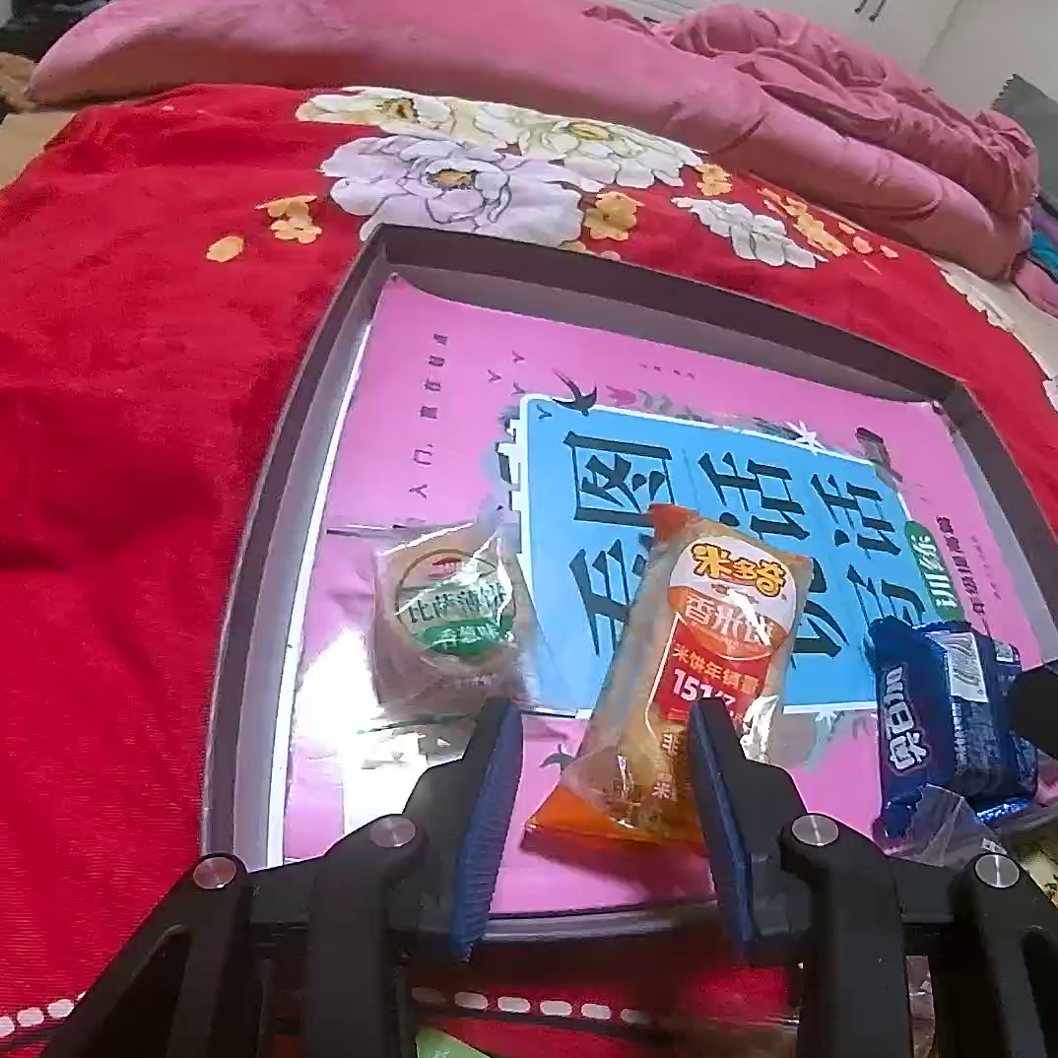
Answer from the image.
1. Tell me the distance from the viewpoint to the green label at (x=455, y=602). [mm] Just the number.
126
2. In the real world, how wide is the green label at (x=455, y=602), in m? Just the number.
0.026
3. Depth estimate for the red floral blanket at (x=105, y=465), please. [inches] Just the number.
5.1
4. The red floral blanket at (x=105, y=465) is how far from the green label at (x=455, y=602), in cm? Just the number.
12.0
